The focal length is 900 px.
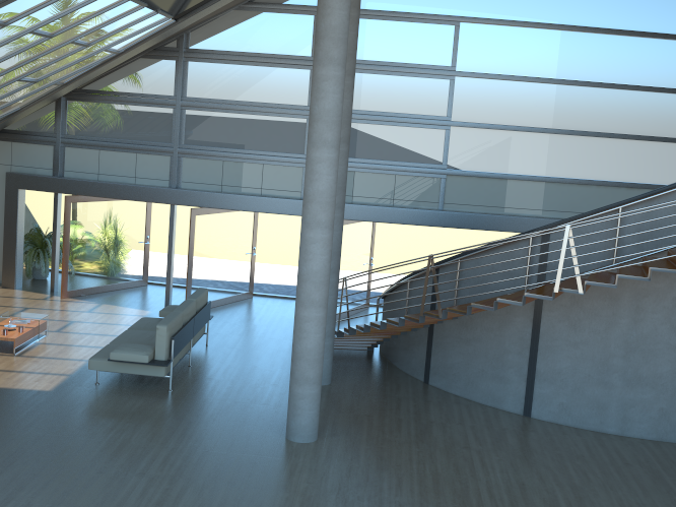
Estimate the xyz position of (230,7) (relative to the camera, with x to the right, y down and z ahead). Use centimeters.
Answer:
(-194, -445, 1614)

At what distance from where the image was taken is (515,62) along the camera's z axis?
16223 mm

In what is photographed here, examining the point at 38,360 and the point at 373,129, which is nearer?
the point at 38,360

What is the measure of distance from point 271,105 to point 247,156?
3.45ft

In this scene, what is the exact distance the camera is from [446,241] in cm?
3003

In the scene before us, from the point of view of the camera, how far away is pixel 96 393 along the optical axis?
38.7 feet

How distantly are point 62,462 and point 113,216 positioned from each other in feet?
29.5

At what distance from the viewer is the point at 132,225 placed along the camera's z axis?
18342 mm

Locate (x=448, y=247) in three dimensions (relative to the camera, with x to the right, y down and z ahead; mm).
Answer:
(3481, -197, 28569)

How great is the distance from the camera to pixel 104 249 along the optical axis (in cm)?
1779

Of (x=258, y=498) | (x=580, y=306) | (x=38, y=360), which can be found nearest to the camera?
(x=258, y=498)

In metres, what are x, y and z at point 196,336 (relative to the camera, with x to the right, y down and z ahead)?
(-2.19, 1.29, 13.93)

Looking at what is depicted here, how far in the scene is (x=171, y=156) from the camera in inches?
661

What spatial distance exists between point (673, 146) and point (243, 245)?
842 cm

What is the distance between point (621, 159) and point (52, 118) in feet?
35.5

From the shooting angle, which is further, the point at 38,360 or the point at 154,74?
the point at 154,74

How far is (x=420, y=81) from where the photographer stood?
16232mm

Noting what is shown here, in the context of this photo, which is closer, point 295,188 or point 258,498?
point 258,498

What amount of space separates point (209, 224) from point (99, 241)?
2432 mm

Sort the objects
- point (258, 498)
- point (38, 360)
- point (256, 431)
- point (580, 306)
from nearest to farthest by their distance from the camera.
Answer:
point (258, 498) → point (256, 431) → point (580, 306) → point (38, 360)

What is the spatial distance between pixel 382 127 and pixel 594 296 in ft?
19.6

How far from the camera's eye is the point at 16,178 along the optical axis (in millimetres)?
17233

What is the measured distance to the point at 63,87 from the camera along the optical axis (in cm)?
1602
